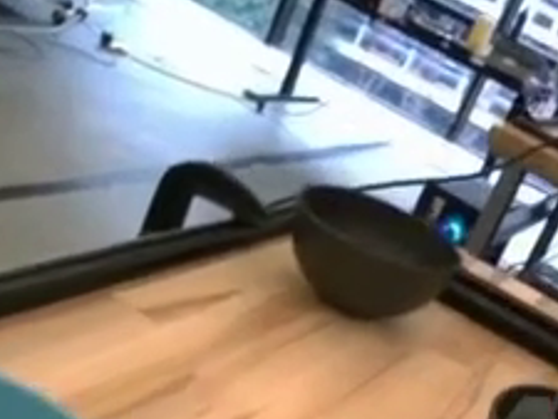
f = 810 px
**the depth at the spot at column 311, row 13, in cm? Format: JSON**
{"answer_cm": 526.6}

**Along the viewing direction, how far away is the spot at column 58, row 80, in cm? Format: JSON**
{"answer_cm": 394.3}

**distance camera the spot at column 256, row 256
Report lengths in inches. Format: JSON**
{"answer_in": 28.4}

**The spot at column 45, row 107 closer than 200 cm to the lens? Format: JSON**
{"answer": false}

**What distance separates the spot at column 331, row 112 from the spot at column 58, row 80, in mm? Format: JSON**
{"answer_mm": 1828}

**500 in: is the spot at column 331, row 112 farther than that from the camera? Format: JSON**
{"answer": false}

